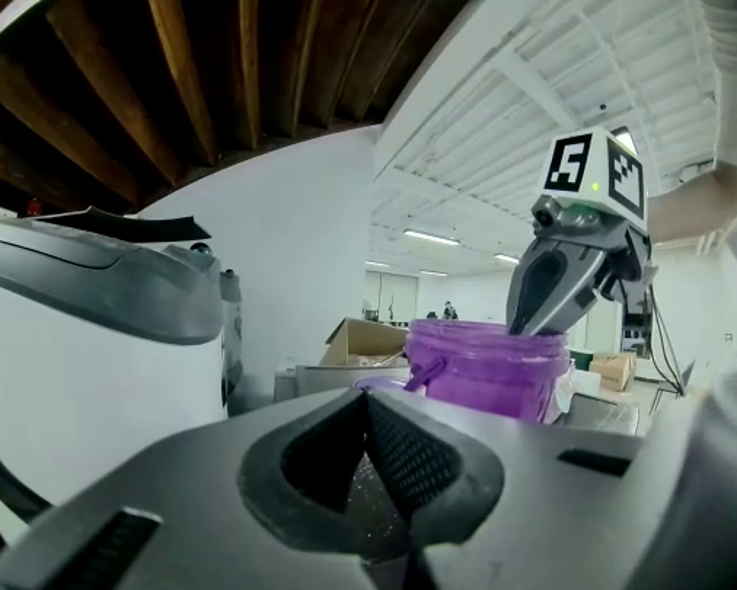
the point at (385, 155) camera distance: 69.5 inches
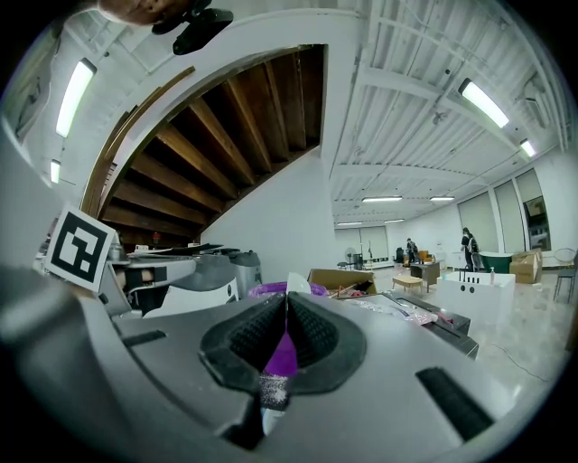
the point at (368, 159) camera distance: 82.2 inches
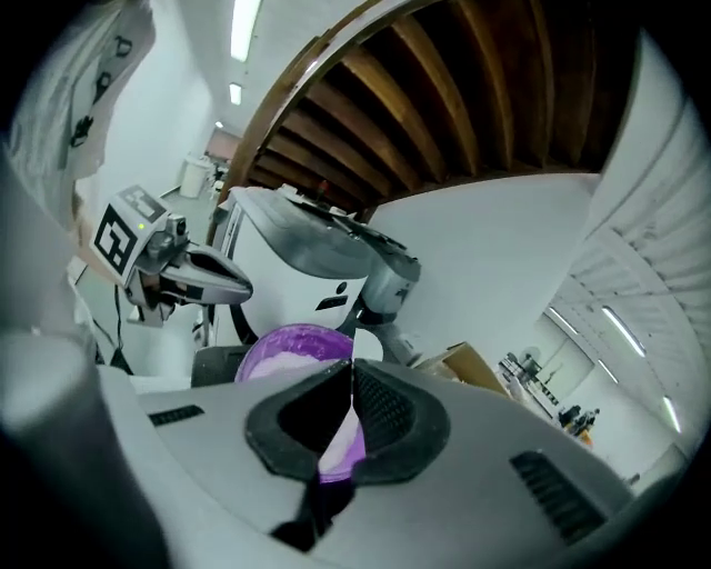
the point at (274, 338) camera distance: 6.7 inches
